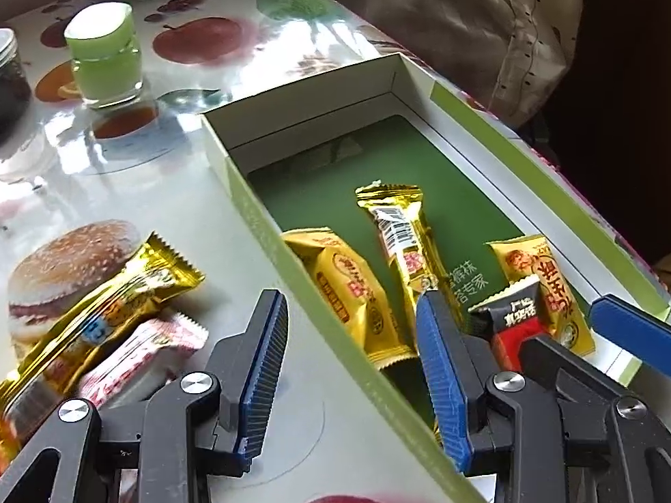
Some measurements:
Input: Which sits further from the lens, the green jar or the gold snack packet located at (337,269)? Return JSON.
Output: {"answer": "green jar"}
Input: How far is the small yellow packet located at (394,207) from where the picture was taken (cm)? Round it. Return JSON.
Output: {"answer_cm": 21}
